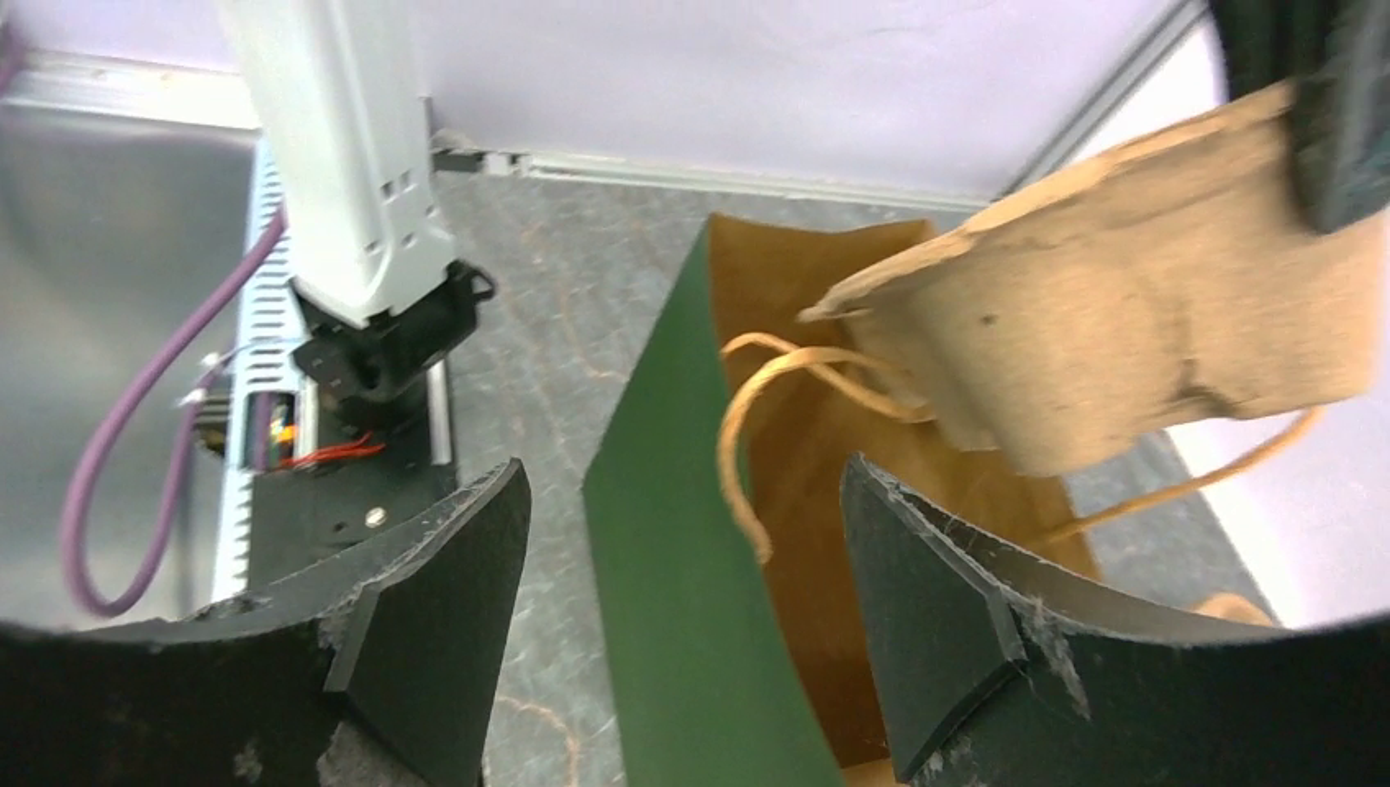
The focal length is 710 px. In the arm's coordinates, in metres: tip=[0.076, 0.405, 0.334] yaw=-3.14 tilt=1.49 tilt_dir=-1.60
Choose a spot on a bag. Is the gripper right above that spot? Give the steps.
Bag: pixel (744, 697)
Going straight down, the gripper lands at: (507, 728)
Gap right in the picture ≈ 0.056 m
Gap up in the picture ≈ -0.021 m (measured in the arm's xy plane; from this camera angle, the point appears above the landing spot)
Picture right, in the arm's axes = (cos(yaw), sin(yaw)) = (cos(-3.14), sin(-3.14)) = (-1.000, -0.002)
Picture up, in the arm's axes = (-sin(yaw), cos(yaw)) = (0.002, -1.000)
Move = gap right × picture right + gap up × picture up = 0.056 × (-1.000, -0.002) + (-0.021) × (0.002, -1.000) = (-0.056, 0.021) m
Target = tip + move = (0.076, 0.405) + (-0.056, 0.021) = (0.020, 0.426) m
Distance to move = √((-0.056)² + 0.021²) = 0.060 m
Lined up (within 0.02 m)? 0.060 ≥ 0.02, so no
